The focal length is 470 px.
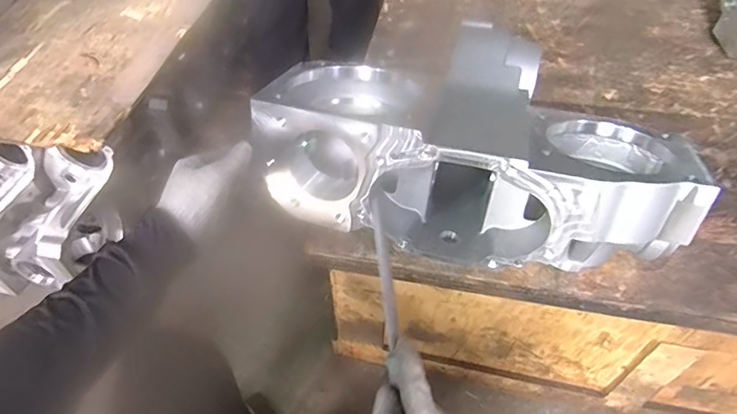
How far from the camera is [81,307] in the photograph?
368mm

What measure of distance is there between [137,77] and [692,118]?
0.971 meters

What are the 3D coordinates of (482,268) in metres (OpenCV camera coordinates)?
(0.137, 0.075, 0.579)

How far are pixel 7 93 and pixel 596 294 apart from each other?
1.058m

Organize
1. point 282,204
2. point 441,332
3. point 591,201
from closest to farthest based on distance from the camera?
point 591,201
point 282,204
point 441,332

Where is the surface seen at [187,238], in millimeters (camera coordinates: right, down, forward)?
(-171, 30, 432)

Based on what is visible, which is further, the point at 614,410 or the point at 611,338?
the point at 614,410

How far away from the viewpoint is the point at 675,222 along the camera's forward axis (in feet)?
1.571

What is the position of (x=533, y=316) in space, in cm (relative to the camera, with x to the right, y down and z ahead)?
(26.1, 17.6, 77.0)

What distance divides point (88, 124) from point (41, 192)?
281mm

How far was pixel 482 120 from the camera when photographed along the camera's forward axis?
2.008ft

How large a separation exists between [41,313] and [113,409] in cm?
24.7

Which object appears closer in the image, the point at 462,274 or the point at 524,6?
the point at 462,274

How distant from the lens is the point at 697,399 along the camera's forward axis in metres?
0.871

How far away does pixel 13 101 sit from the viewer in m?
0.850

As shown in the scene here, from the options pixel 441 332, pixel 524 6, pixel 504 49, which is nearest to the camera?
pixel 504 49

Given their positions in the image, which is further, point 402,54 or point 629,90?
point 402,54

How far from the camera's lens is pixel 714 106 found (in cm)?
78.2

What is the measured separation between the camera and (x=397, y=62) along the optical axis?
88.8 cm

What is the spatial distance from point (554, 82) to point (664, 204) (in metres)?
0.424

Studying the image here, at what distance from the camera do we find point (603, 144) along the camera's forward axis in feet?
1.906

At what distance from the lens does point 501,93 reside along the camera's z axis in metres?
0.609

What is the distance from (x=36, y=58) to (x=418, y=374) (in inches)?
40.56
